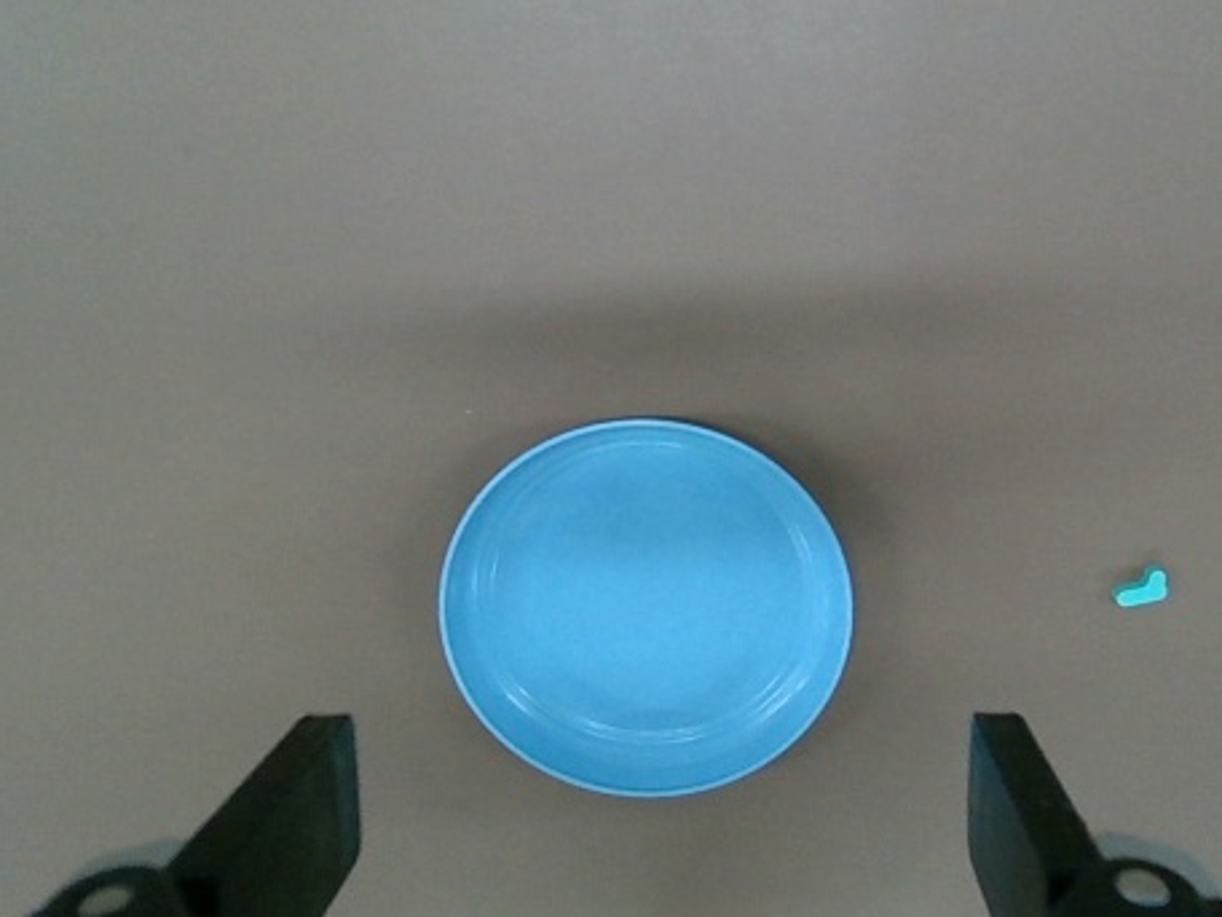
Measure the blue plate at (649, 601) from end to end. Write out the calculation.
Real size ≈ 19.7 cm
Endpoints: (438, 608), (850, 608)
Size in pixels = 850 - 438 = 412 px
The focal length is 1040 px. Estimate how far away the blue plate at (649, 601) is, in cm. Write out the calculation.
Distance from the camera = focal length · real size / size in pixels = 1040 · 19.7 / 412 = 49.7 cm
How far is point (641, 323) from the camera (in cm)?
49.0
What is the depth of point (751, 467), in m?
0.488
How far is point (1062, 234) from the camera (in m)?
0.482
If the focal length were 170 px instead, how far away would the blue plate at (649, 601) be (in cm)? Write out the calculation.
Distance from the camera = focal length · real size / size in pixels = 170 · 19.7 / 412 = 8.1 cm
